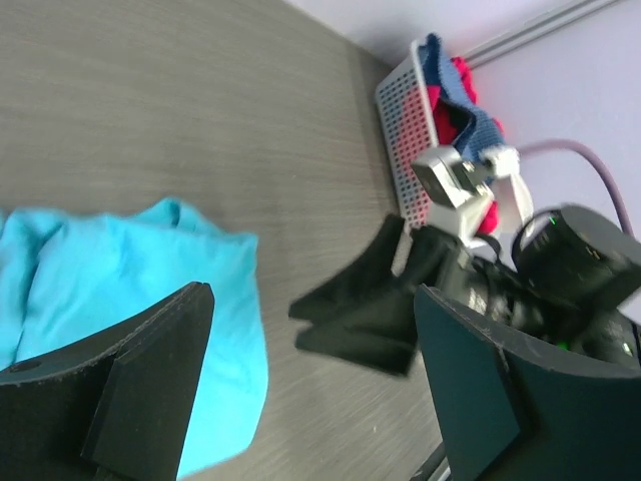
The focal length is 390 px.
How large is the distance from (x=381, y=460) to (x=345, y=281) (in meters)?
0.326

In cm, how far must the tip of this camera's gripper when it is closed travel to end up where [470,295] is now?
17.3

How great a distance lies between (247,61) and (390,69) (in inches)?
15.93

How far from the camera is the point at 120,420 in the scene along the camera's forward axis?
7.9 centimetres

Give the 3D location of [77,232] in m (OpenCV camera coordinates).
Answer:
(-0.157, -0.006, 0.252)

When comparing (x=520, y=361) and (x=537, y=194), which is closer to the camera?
(x=520, y=361)

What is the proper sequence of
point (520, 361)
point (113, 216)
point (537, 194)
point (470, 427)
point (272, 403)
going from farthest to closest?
1. point (537, 194)
2. point (272, 403)
3. point (113, 216)
4. point (470, 427)
5. point (520, 361)

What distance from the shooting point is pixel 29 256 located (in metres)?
0.242

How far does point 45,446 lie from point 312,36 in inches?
24.66

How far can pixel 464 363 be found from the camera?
0.098 meters

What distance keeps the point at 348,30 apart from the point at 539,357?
2.169 feet

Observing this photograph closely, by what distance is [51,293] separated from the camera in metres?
0.238

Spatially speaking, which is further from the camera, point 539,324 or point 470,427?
point 539,324

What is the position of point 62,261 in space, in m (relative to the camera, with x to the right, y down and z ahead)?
(-0.161, 0.011, 0.242)

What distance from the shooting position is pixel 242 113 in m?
0.444

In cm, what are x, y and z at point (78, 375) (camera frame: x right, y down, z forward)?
(-4.1, 2.2, 6.5)

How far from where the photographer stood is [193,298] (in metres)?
0.124

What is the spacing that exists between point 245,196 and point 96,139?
15.2 centimetres

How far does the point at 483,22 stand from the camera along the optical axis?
26.20 inches

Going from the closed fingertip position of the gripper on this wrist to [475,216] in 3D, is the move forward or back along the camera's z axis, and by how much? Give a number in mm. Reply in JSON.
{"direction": "forward", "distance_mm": 133}

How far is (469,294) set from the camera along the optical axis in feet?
0.921

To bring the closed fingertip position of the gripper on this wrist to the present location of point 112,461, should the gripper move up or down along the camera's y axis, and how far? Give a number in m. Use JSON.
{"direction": "down", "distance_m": 0.025}

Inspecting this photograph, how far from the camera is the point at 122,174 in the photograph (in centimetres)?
32.2

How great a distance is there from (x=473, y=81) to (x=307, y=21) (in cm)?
39.8

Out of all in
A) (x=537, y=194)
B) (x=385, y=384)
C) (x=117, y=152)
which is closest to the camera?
(x=117, y=152)

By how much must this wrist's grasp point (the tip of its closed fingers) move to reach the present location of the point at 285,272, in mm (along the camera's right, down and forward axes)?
(-37, 15, 298)

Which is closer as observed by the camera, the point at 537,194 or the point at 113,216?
the point at 113,216
